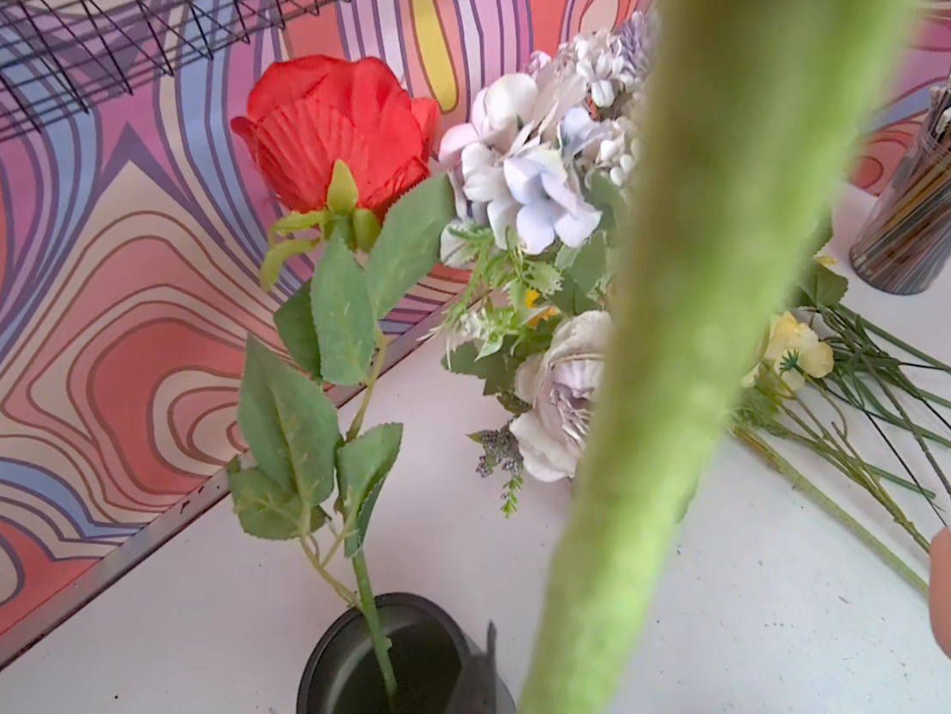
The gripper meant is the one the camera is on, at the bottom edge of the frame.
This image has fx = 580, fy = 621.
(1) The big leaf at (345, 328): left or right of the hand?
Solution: I'd say left.
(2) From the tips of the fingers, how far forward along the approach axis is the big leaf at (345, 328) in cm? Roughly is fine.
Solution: Roughly 12 centimetres ahead of the tips.
